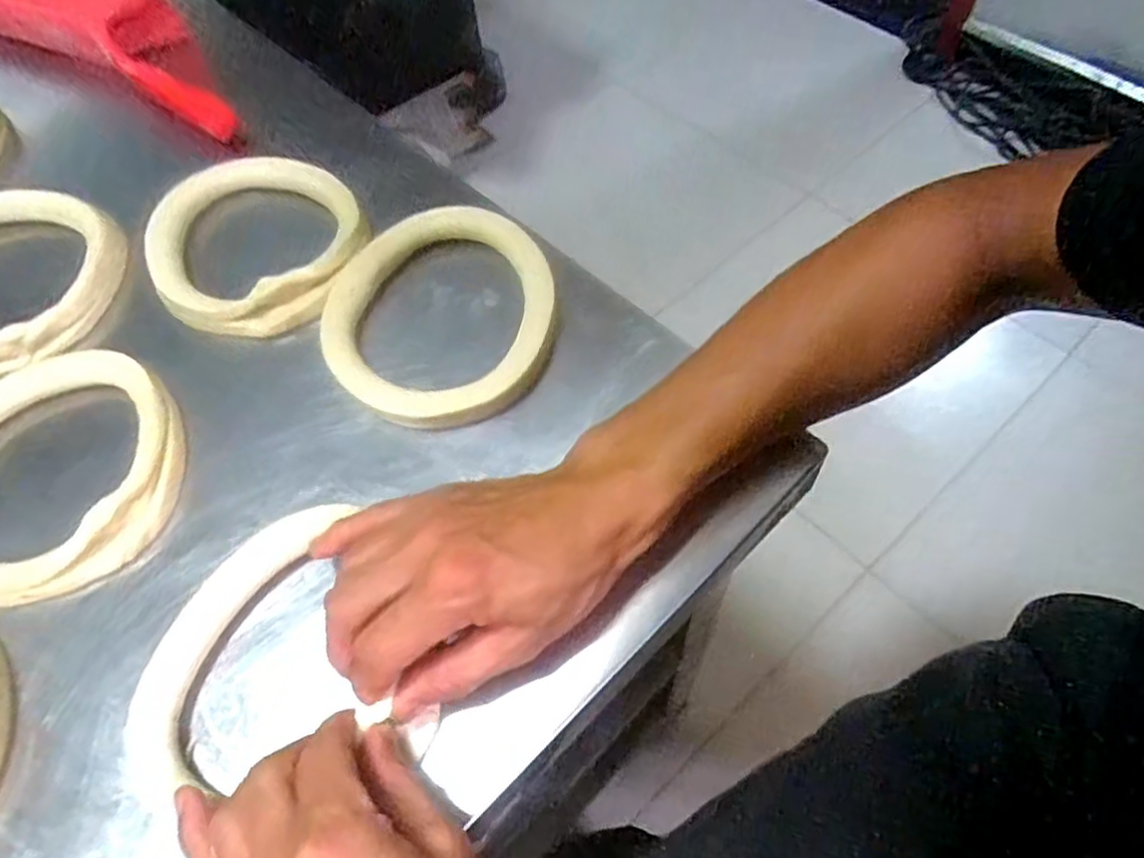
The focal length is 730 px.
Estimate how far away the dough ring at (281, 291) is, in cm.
47.4
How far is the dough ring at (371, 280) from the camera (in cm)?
44.1
